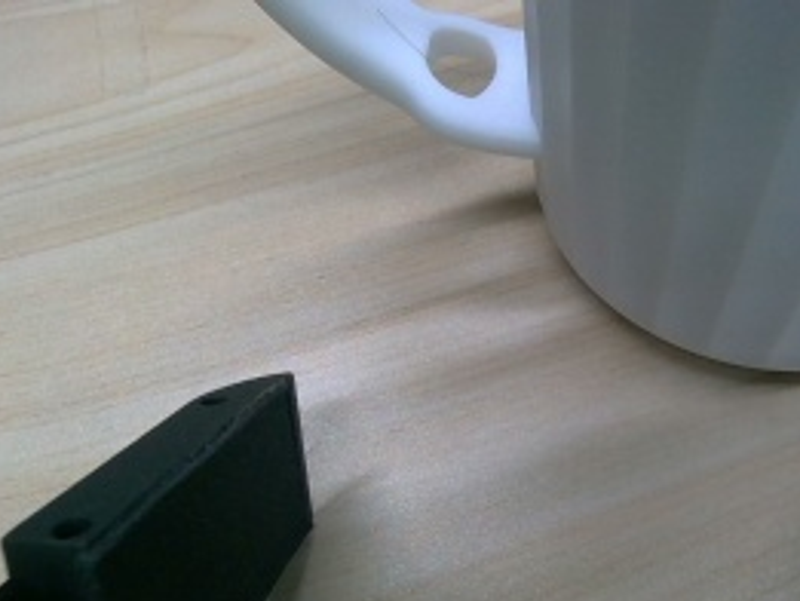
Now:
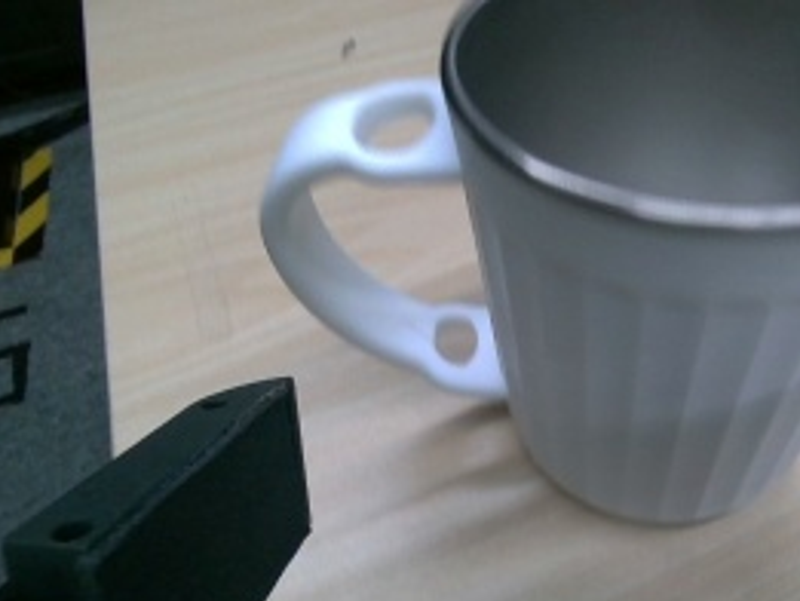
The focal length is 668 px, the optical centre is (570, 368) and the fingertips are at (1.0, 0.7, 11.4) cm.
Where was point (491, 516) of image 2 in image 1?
[502, 348]
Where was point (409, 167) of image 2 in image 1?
out of view
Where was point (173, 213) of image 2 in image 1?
out of view
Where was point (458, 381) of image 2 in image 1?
[462, 121]
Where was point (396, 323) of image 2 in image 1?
[370, 17]
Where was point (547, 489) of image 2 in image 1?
[592, 313]
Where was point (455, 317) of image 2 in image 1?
[463, 31]
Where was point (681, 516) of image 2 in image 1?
out of view
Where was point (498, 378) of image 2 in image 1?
[525, 125]
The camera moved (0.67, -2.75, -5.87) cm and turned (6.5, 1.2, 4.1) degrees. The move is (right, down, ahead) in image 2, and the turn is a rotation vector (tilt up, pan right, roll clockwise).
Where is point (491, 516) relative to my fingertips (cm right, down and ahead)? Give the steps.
In image 1: (502, 348)
Lens distortion: small
With the camera's turn undone = (502, 348) rotated by (-6.5, -1.2, -4.1) degrees = (489, 429)
Disparity in y = 429 - 516 = -87 px
Pixels from centre = 429 - 368 = 61 px
Depth = (focal length * move down - pixels from centre * move ahead) / disparity = (668 * (-2.75) - 61 * (-5.87)) / (-87) = (-1837 - (-358.07)) / (-87) = -1478.93 / (-87) = 17.0 cm
Right of the camera = (x - centre x) * depth / focal length = (491 - 570) * 17.0 / 668 = -2.0 cm
Down from the camera = (y - centre y) * depth / focal length = (516 - 368) * 17.0 / 668 = 3.8 cm
Offset = (right, down, depth) - fingertips = (-2.0, 3.8, 17.0) - (1.0, 0.7, 11.4) = (-3.0, 3.1, 5.6) cm
Would closing now pinch that exact spot? no
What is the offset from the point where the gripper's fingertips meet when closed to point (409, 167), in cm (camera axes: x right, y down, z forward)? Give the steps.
In image 1: out of view, so can't triangulate
Estimated depth ~ 12.4 cm
Right of the camera = (x - centre x) * depth / focal length = (409 - 570) * 12.4 / 668 = -3.0 cm
Down from the camera = (y - centre y) * depth / focal length = (167 - 368) * 12.4 / 668 = -3.7 cm
Offset = (right, down, depth) - fingertips = (-3.0, -3.7, 12.4) - (1.0, 0.7, 11.4) = (-4.0, -4.4, 1.0) cm
Would closing now pinch that exact spot? no
